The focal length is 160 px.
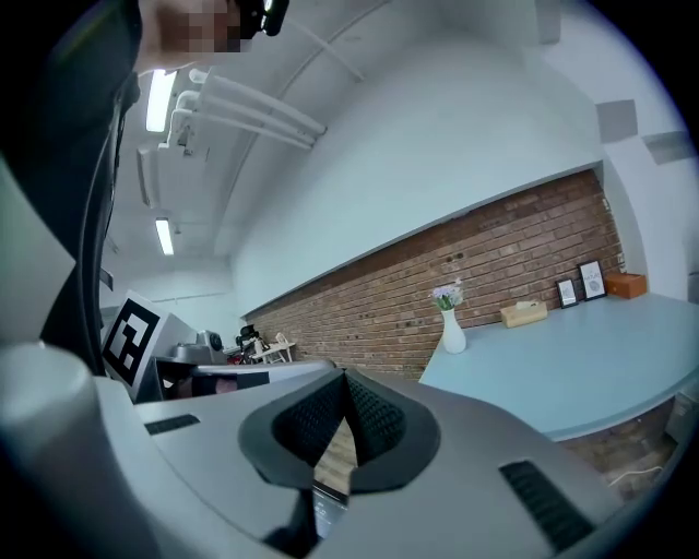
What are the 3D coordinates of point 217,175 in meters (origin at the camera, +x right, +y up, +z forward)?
(-1.786, 1.518, 1.675)

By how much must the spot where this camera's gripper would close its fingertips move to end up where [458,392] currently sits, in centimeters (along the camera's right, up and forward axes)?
(35.1, -28.1, 29.6)

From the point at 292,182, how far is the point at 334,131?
0.746 meters

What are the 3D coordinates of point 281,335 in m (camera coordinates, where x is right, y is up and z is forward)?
(-0.930, -0.712, 2.177)

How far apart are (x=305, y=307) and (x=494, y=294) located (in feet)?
5.893

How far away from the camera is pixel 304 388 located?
0.076 meters

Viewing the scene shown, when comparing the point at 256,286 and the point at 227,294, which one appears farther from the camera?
the point at 227,294

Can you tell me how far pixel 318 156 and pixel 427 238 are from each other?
1328mm

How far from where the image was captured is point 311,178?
57.82 inches

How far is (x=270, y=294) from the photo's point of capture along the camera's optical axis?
7.353 ft

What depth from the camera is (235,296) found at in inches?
140.82

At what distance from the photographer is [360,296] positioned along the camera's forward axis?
1.393 m

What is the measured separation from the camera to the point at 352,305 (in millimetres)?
1464

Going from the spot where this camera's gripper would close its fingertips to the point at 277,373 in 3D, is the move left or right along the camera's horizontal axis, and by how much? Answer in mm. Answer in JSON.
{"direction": "left", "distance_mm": 39}

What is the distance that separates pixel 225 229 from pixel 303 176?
7.632ft

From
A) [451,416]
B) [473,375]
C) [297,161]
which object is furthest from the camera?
[297,161]

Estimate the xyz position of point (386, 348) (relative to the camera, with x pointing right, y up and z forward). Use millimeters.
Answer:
(312, -517, 1271)

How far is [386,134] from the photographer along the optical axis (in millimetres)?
931

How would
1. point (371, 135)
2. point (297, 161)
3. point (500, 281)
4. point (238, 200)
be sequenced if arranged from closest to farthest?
point (500, 281) < point (371, 135) < point (297, 161) < point (238, 200)

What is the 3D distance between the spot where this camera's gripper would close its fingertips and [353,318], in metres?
1.383

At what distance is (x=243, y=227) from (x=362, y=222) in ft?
9.530

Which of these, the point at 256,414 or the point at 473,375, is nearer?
the point at 256,414

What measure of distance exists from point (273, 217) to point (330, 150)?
1158 millimetres

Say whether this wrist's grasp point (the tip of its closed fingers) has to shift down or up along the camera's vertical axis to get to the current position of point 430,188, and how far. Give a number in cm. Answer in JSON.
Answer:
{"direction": "up", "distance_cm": 61.8}

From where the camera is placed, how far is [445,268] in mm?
950

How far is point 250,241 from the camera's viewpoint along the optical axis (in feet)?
8.553

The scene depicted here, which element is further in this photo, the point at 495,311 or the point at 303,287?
the point at 303,287
